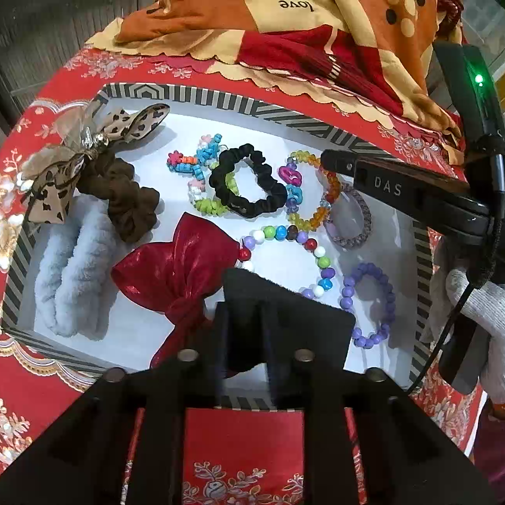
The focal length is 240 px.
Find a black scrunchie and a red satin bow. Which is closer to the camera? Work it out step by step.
Black scrunchie: pixel (238, 204), depth ~ 16.6 cm
Red satin bow: pixel (169, 277), depth ~ 13.7 cm
Compare the depths: 13.7 < 16.6
Answer: red satin bow
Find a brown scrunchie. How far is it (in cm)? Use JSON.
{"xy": [106, 178], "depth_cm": 13.6}
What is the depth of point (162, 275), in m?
0.14
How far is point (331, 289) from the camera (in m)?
0.18
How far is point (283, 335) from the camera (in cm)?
9.2
